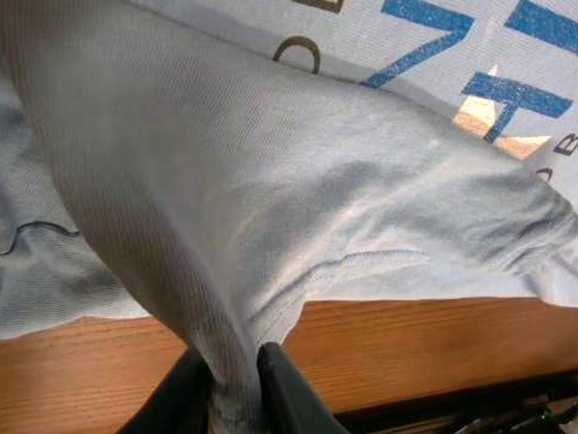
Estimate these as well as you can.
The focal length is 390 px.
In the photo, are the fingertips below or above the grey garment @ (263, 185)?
Below.

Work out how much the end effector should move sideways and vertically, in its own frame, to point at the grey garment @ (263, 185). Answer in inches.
Right 0.3in, then up 1.1in.

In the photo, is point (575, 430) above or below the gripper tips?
Below.

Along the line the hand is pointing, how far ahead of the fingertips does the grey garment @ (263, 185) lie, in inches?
About 1.7in.

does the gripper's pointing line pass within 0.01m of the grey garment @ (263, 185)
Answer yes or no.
No.

